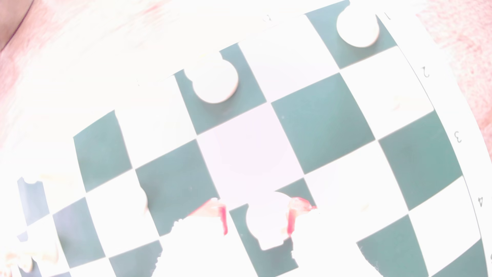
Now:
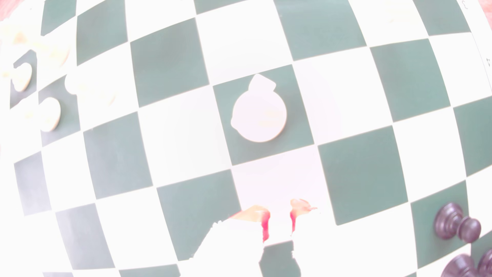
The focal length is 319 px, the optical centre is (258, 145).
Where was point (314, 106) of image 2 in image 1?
out of view
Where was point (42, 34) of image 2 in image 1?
[27, 221]
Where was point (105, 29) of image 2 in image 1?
[82, 238]
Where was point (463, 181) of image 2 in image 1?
out of view
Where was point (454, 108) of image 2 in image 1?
out of view
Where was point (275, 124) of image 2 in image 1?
out of view
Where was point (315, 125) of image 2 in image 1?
out of view
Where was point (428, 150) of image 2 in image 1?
out of view
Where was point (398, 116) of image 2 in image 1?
out of view
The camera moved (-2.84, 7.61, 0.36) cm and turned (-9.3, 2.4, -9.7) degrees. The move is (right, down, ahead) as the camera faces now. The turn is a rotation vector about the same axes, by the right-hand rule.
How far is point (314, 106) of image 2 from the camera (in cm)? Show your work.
In image 1: out of view, so can't triangulate
Depth by eye ≈ 13.4 cm
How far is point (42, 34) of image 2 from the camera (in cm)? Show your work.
In image 1: (27, 221)
Lens distortion: too large to triangulate
Depth by eye ≈ 15.0 cm
